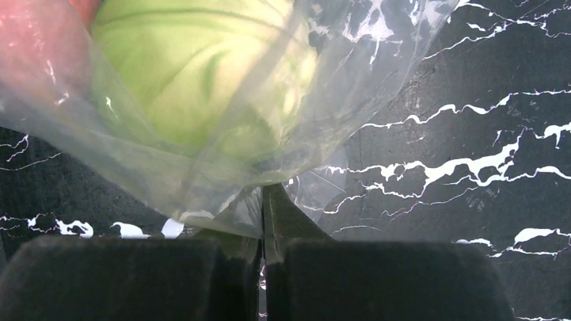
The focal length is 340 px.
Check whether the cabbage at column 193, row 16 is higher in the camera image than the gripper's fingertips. yes
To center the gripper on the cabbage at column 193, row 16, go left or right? left
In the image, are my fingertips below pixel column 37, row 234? no
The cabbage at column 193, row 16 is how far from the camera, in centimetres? 11.8
